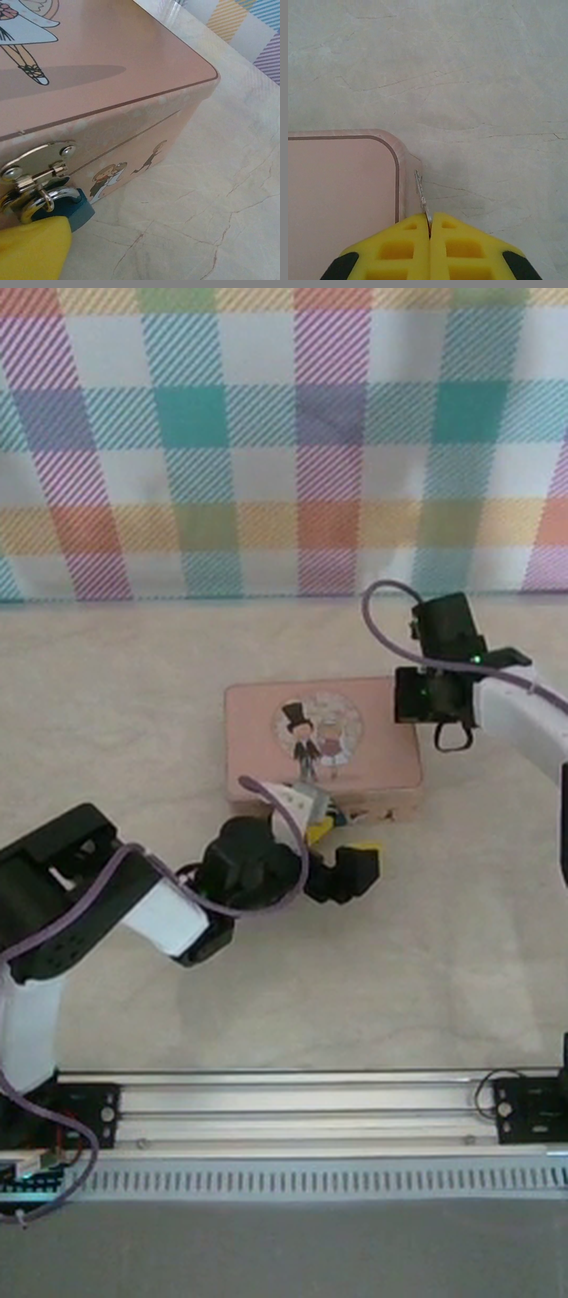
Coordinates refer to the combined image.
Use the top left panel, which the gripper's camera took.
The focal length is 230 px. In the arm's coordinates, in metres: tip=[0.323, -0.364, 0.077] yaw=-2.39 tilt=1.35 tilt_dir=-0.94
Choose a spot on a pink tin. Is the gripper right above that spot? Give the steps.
Pink tin: pixel (109, 87)
Spot straight below the gripper: (131, 274)
Error right in the picture ≈ -0.044 m
Error up in the picture ≈ 0.033 m
Picture right, in the arm's axes = (cos(yaw), sin(yaw)) = (cos(-2.39), sin(-2.39)) = (-0.731, -0.683)
Picture up, in the arm's axes = (-sin(yaw), cos(yaw)) = (0.683, -0.731)
Move = error right · picture right + error up · picture up = -0.044 · (-0.731, -0.683) + 0.033 · (0.683, -0.731) = (0.055, 0.006) m
Target = tip + move = (0.323, -0.364) + (0.055, 0.006) = (0.378, -0.358) m
Distance to move = √(0.055² + 0.006²) = 0.055 m
Lined up (within 0.02 m)? 0.055 ≥ 0.02, so no
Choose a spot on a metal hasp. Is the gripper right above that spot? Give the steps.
Metal hasp: pixel (34, 175)
Spot straight below the gripper: (131, 274)
Error right in the picture ≈ -0.055 m
Error up in the picture ≈ 0.000 m
Picture right, in the arm's axes = (cos(yaw), sin(yaw)) = (cos(-2.39), sin(-2.39)) = (-0.731, -0.683)
Picture up, in the arm's axes = (-sin(yaw), cos(yaw)) = (0.683, -0.731)
Move = error right · picture right + error up · picture up = -0.055 · (-0.731, -0.683) + 0.000 · (0.683, -0.731) = (0.040, 0.038) m
Target = tip + move = (0.323, -0.364) + (0.040, 0.038) = (0.363, -0.326) m
Distance to move = √(0.040² + 0.038²) = 0.055 m
Lined up (within 0.02 m)? 0.055 ≥ 0.02, so no
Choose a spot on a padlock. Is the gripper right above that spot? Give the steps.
Padlock: pixel (66, 212)
Spot straight below the gripper: (131, 274)
Error right in the picture ≈ -0.043 m
Error up in the picture ≈ 0.004 m
Picture right, in the arm's axes = (cos(yaw), sin(yaw)) = (cos(-2.39), sin(-2.39)) = (-0.731, -0.683)
Picture up, in the arm's axes = (-sin(yaw), cos(yaw)) = (0.683, -0.731)
Move = error right · picture right + error up · picture up = -0.043 · (-0.731, -0.683) + 0.004 · (0.683, -0.731) = (0.034, 0.026) m
Target = tip + move = (0.323, -0.364) + (0.034, 0.026) = (0.357, -0.338) m
Distance to move = √(0.034² + 0.026²) = 0.043 m
Lined up (within 0.02 m)? 0.043 ≥ 0.02, so no
